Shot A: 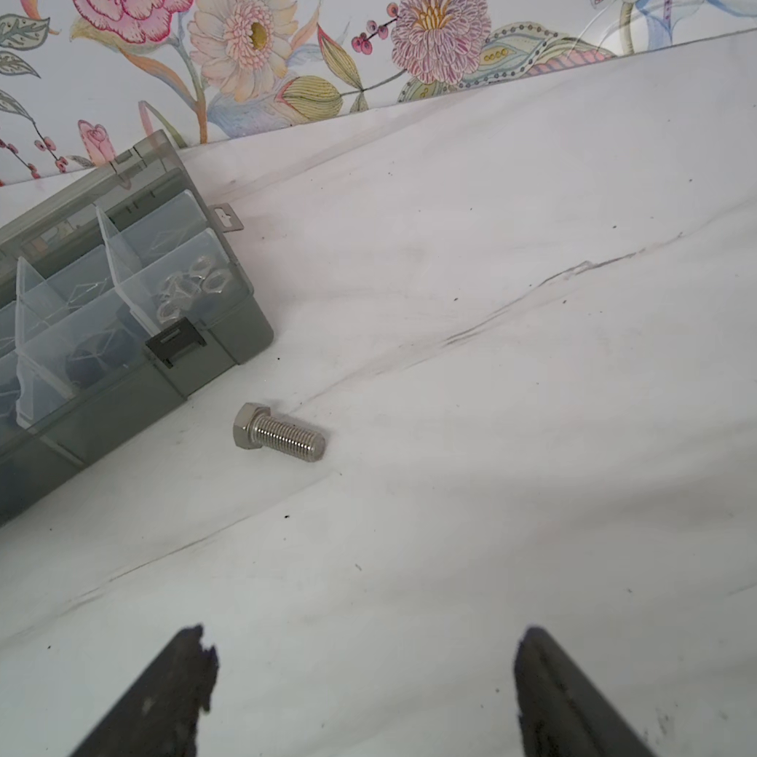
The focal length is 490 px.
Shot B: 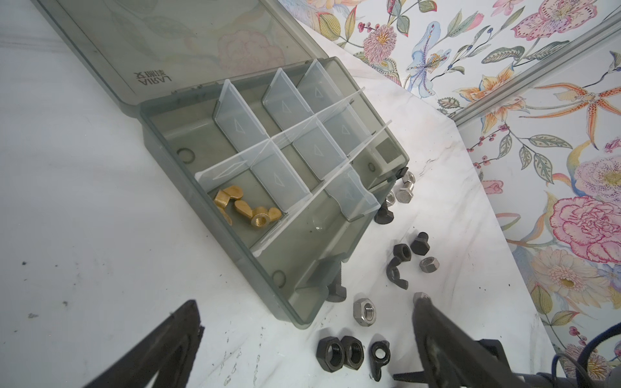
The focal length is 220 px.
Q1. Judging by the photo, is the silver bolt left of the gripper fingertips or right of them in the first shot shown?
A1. left

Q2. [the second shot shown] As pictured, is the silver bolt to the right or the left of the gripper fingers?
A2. right

